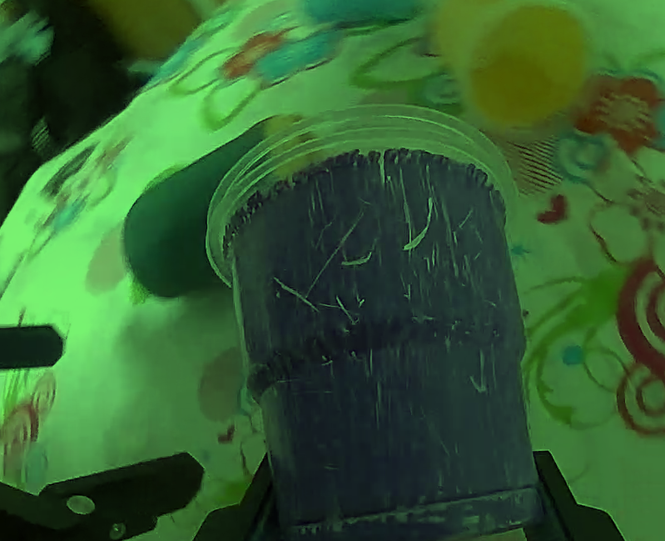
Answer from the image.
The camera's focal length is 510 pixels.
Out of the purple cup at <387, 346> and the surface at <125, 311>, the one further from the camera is the surface at <125, 311>.
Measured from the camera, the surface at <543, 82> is 23.6 cm away.
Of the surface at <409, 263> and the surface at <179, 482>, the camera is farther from the surface at <179, 482>.
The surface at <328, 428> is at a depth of 8.3 cm.
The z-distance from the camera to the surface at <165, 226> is 24.2 cm.
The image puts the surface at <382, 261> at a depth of 8.7 cm.
